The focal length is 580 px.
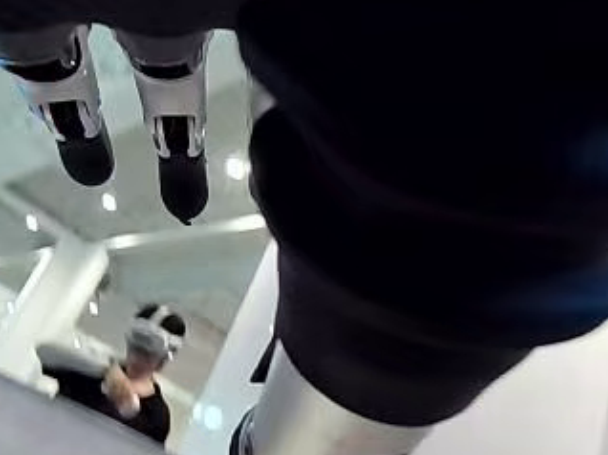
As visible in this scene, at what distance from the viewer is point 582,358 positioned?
1.293m

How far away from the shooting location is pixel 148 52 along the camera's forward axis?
0.432 ft

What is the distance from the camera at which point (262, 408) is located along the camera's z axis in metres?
0.153

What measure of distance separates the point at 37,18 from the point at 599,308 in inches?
3.64

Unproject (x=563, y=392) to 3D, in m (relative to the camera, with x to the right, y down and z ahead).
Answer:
(0.535, 0.349, 1.225)

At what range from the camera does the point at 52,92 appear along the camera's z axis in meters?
0.140

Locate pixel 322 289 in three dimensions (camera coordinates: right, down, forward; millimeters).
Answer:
(2, 8, 71)

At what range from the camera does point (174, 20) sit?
92 mm

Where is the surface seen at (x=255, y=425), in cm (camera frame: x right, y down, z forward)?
(-1.4, 5.9, 16.5)

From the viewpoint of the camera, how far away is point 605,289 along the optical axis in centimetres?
7.2

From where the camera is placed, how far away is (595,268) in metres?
0.068

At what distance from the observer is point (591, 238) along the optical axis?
5.8 centimetres

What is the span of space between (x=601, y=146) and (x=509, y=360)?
45 mm

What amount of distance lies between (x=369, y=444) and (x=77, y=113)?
0.112 metres

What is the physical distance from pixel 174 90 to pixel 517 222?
0.368 feet

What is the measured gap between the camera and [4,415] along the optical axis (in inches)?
20.74
